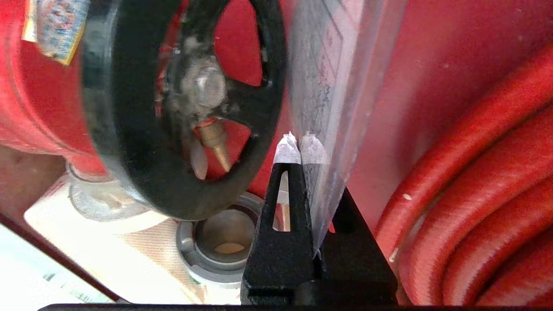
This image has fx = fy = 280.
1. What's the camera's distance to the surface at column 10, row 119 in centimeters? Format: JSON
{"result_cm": 12.2}
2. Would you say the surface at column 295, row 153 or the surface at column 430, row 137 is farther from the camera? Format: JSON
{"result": "surface at column 430, row 137"}
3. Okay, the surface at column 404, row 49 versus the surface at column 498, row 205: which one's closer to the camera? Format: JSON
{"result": "surface at column 498, row 205"}
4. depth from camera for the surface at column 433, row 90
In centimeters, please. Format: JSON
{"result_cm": 16.2}
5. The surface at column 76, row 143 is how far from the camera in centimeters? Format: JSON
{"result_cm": 13.4}
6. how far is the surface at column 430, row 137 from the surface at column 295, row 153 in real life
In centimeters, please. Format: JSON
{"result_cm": 11.0}
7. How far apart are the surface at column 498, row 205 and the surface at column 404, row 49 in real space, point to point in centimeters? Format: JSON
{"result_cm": 9.1}
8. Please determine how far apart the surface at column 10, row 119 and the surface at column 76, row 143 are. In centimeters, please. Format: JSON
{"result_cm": 2.6}
